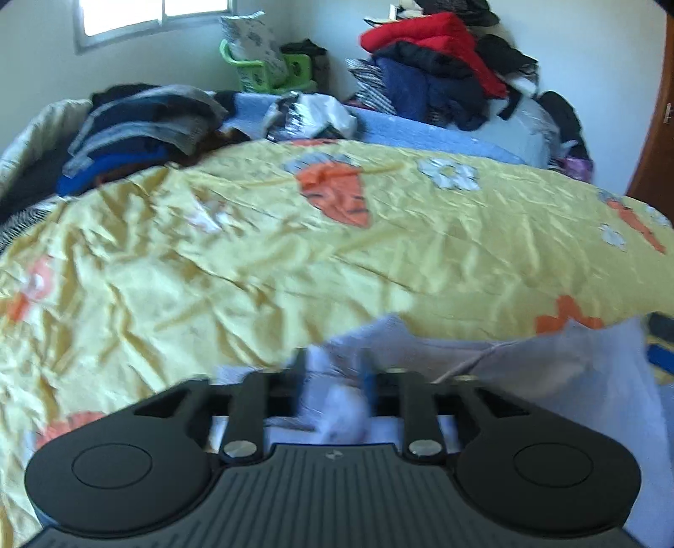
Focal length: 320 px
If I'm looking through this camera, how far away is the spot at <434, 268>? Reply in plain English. The depth is 0.281 m.
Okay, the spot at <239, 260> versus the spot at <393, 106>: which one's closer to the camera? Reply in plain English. It's the spot at <239, 260>.
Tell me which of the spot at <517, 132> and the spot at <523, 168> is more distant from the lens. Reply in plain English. Probably the spot at <517, 132>.
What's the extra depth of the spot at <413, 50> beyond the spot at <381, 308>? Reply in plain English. Depth difference is 0.805 m.
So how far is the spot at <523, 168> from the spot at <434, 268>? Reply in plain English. 0.374 m
